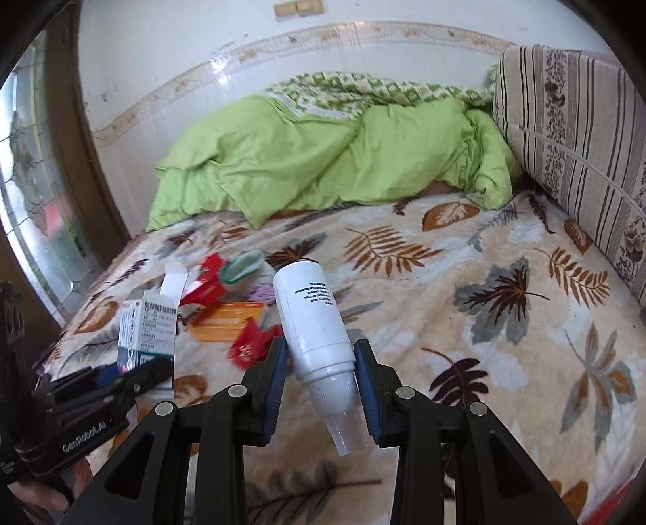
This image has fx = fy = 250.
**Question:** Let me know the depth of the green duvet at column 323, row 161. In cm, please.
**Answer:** 52.2cm, roughly.

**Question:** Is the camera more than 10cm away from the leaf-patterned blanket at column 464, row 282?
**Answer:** yes

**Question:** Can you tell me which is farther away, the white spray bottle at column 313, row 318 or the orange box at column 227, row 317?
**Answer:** Probably the orange box.

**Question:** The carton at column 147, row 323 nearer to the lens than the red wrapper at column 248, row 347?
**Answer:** yes

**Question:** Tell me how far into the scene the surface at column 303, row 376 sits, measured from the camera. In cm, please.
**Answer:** It's about 10.8cm away.

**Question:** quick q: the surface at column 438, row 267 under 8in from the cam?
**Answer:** no

